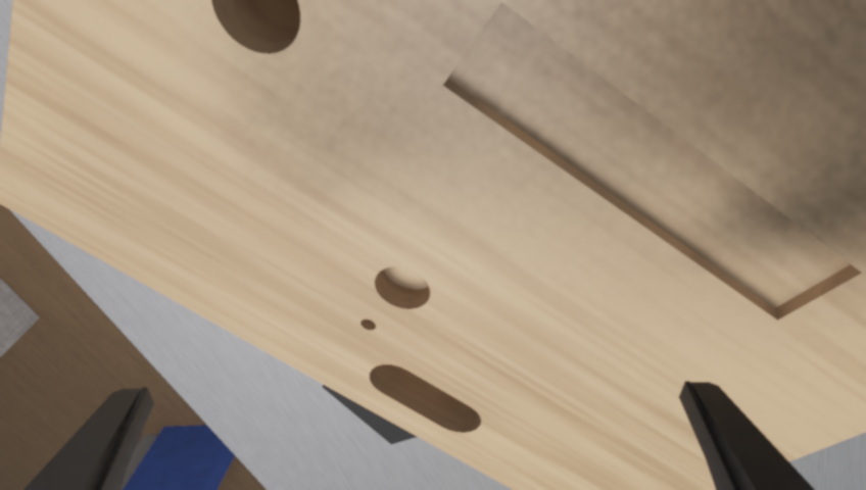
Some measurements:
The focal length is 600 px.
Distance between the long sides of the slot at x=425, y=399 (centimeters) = 1.5 centimetres
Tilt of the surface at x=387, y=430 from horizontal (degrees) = 0°
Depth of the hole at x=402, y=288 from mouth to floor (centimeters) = 0.7 centimetres
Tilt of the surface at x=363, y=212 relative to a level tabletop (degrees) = 0°
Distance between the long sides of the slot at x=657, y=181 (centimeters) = 1.8 centimetres
